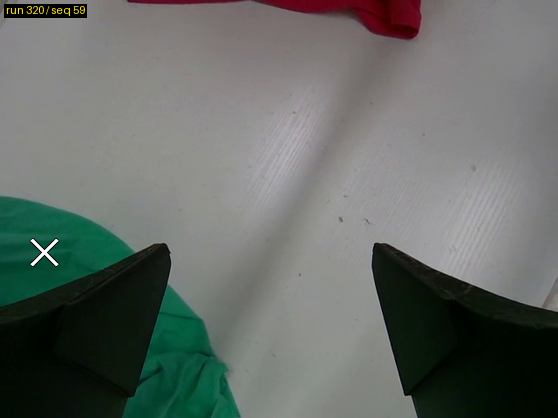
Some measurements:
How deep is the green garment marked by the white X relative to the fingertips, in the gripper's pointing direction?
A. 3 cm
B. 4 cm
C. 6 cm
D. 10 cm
D
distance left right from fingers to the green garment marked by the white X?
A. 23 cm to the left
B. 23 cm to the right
A
